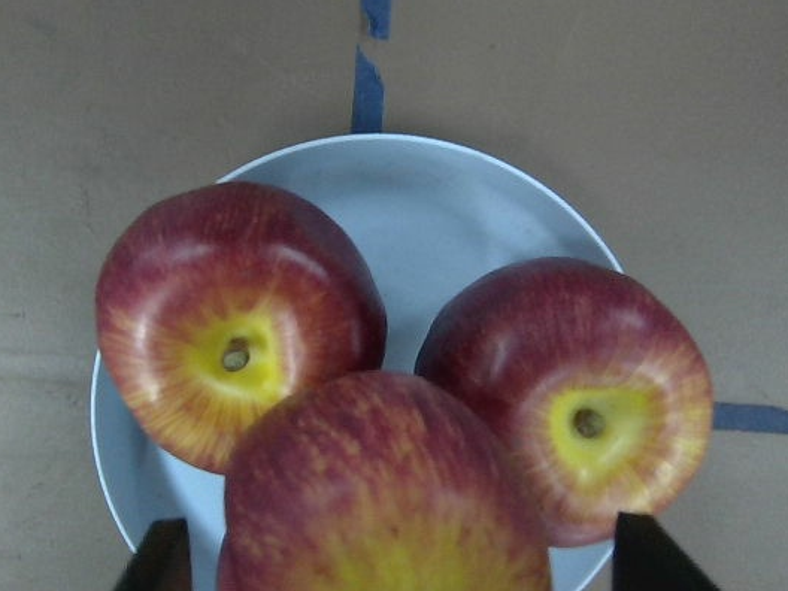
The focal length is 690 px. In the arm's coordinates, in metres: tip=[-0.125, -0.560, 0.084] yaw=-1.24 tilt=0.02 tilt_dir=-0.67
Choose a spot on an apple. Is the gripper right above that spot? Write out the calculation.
Apple: at (387, 521)
Spot straight below the gripper: (377, 424)
Gap right in the image ~ -0.005 m
Gap up in the image ~ 0.022 m (measured in the arm's xy plane; from this camera angle, the point appears below the landing spot)
Image right, in the arm's axes = (cos(yaw), sin(yaw)) = (cos(-1.24), sin(-1.24)) = (0.325, -0.946)
Image up, in the arm's axes = (-sin(yaw), cos(yaw)) = (0.946, 0.325)
Move = gap right * image right + gap up * image up = -0.005 * (0.325, -0.946) + 0.022 * (0.946, 0.325) = (0.019, 0.012) m
New position = tip + move = (-0.125, -0.560) + (0.019, 0.012) = (-0.106, -0.548) m
Length of the move = sqrt(0.019**2 + 0.012**2) = 0.022 m
Lined up (within 0.02 m)? 0.022 >= 0.02, so no
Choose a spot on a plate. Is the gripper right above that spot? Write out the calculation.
Plate: at (463, 208)
Spot straight below the gripper: (377, 424)
Gap right in the image ~ 0.027 m
Gap up in the image ~ 0.076 m
Image right, in the arm's axes = (cos(yaw), sin(yaw)) = (cos(-1.24), sin(-1.24)) = (0.325, -0.946)
Image up, in the arm's axes = (-sin(yaw), cos(yaw)) = (0.946, 0.325)
Move = gap right * image right + gap up * image up = 0.027 * (0.325, -0.946) + 0.076 * (0.946, 0.325) = (0.081, -0.001) m
New position = tip + move = (-0.125, -0.560) + (0.081, -0.001) = (-0.044, -0.561) m
Length of the move = sqrt(0.081**2 + (-0.001)**2) = 0.081 m
Lined up (within 0.02 m)? 0.081 >= 0.02, so no
